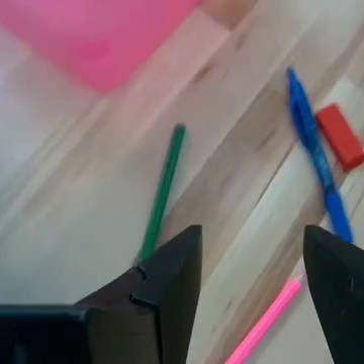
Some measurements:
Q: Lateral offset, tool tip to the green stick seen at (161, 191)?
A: 5.3 centimeters to the left, more or less.
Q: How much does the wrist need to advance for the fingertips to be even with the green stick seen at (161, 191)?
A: 9.8 centimeters forward.
